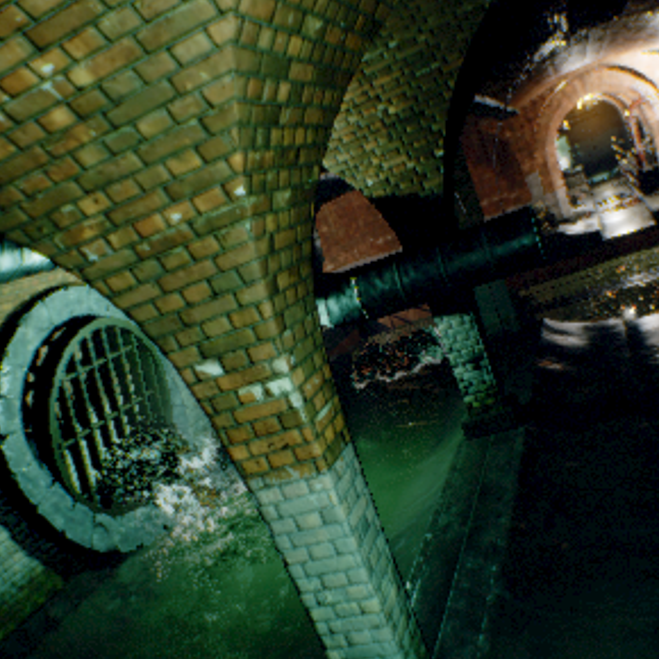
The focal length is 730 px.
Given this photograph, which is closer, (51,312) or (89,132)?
(89,132)

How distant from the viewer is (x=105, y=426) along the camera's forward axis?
9152 millimetres

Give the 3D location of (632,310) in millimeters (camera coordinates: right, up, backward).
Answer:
(10322, 547, -24610)

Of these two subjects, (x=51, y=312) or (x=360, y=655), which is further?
(x=51, y=312)

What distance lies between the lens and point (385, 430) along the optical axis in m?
11.8

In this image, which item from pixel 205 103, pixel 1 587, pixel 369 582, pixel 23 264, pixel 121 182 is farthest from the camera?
pixel 1 587

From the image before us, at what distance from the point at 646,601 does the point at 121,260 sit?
4267 mm

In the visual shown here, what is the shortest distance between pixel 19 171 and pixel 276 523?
2052 mm

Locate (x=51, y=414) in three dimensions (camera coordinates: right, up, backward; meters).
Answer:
(-3.09, -0.99, -8.11)

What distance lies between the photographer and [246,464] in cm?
371

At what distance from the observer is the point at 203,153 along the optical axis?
297 cm

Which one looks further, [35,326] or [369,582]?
[35,326]

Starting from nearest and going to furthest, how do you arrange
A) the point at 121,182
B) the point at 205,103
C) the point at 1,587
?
1. the point at 205,103
2. the point at 121,182
3. the point at 1,587

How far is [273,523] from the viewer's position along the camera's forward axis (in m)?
3.77

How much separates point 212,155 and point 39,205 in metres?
0.82

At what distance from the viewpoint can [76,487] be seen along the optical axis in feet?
27.5

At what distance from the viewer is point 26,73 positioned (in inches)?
107

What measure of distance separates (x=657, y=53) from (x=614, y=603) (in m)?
22.7

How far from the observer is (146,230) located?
3.25 m

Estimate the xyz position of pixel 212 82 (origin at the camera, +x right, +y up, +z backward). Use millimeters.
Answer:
(-421, 878, -2757)

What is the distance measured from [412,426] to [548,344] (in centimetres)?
263

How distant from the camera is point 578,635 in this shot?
480 centimetres

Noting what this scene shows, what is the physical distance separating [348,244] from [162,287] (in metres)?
26.1
